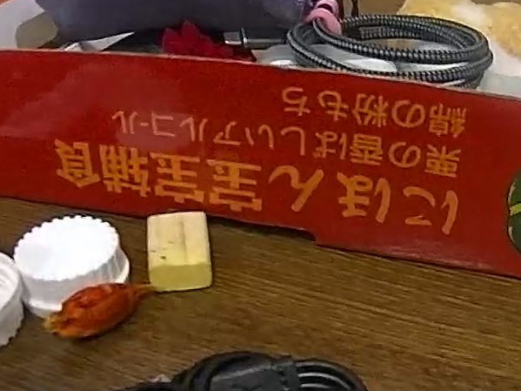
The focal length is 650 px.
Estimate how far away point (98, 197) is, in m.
0.255
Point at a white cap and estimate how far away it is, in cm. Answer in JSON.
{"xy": [63, 257], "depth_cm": 21.2}
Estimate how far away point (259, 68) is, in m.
0.204
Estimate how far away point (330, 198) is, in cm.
23.0
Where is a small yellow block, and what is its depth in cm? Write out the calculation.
Position in the image: (179, 245)
Edge pixels: (148, 254), (210, 248)
Size in pixels = sqrt((210 - 148)**2 + (254 - 248)**2) = 62 px
Real size ~ 2.2 cm
Distance from the camera = focal length * real size / size in pixels = 650 * 2.2 / 62 = 23.1 cm
